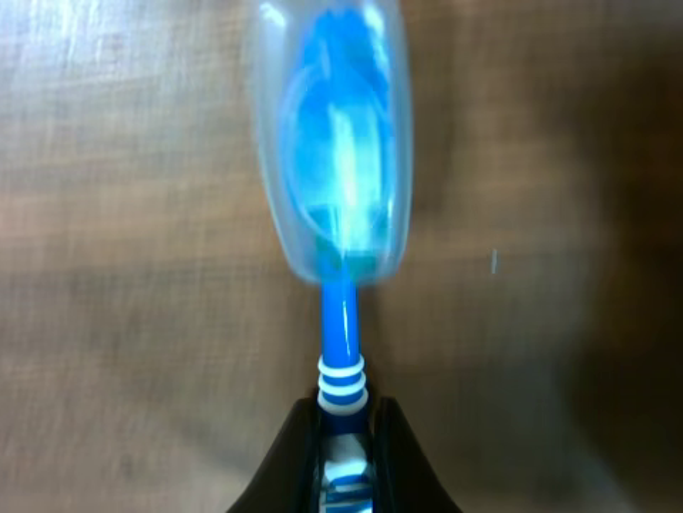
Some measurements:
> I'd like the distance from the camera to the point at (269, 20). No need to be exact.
3 inches
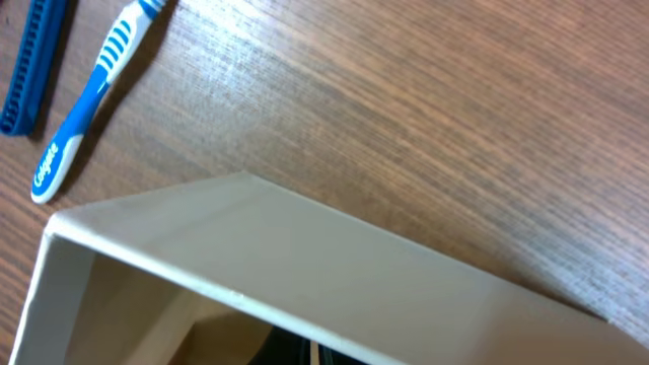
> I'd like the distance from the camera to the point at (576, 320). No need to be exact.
5 inches
